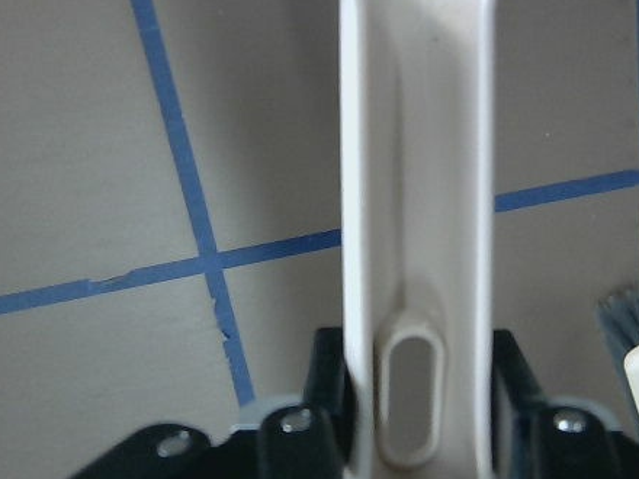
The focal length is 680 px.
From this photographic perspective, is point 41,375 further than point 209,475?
Yes

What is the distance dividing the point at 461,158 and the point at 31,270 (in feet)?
0.916

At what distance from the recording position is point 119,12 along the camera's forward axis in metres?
0.317

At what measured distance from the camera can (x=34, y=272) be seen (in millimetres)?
359

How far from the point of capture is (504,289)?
0.373 meters

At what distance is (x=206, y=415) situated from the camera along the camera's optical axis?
0.392 m

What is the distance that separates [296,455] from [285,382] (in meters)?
0.293

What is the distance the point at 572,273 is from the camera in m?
0.371

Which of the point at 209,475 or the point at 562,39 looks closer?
the point at 209,475

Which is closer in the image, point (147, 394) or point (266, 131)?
point (266, 131)

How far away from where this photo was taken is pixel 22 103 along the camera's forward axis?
33.0cm

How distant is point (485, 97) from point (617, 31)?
0.759 feet

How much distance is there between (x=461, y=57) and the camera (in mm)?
142

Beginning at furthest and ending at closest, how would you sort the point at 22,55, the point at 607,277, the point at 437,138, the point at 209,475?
the point at 607,277, the point at 22,55, the point at 437,138, the point at 209,475

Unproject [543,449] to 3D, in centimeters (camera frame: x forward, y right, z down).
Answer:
(9.9, 3.3, 3.1)

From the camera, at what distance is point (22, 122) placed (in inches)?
13.11

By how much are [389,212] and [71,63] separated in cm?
22.9

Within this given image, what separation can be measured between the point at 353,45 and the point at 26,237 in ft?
0.885

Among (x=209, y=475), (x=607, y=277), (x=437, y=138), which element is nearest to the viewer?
(x=209, y=475)

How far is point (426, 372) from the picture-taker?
158 mm

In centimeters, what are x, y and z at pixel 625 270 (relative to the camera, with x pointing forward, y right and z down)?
(37.2, 17.2, 1.8)

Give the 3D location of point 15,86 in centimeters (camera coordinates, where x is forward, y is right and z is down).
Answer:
(32.7, -14.2, -7.2)

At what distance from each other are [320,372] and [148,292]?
0.248 m
